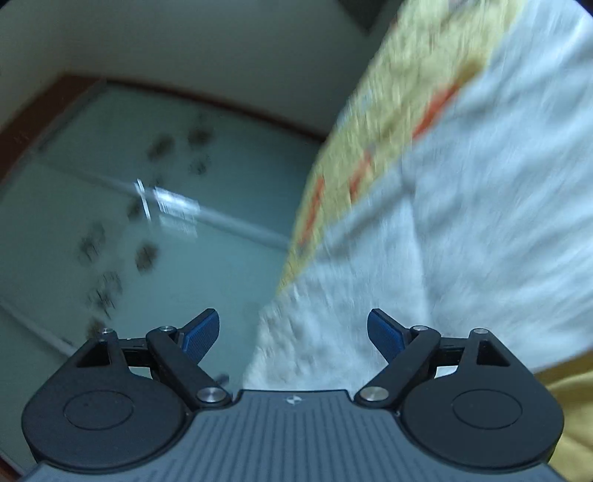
Need depth of the point at [257, 250] from the camera. Measure in m. Round it.
Answer:
1.2 m.
What's the range from the camera to the point at [296, 58]? Measure in m. Round it.
Answer:
1.2 m.
How long would a straight line from the point at [296, 58] to the point at [95, 60] be? Measure in m. Round it.
Answer:
1.4 m.
